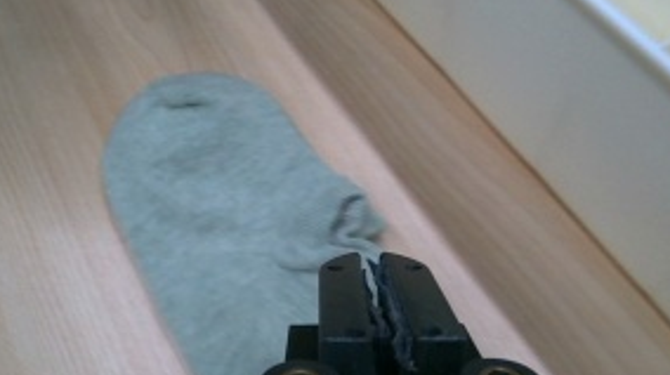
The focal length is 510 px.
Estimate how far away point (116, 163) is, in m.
0.205
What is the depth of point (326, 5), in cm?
23.0
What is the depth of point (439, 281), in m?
0.180
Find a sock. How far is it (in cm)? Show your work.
Pixel: (234, 213)
Edge pixels: (151, 294), (305, 145)
Size in the image = √((305 - 151)² + (294 - 145)²) = 214 px
True size ≈ 8.2 cm
Depth = focal length × true size / size in the image = 510 × 8.2 / 214 = 19.5 cm
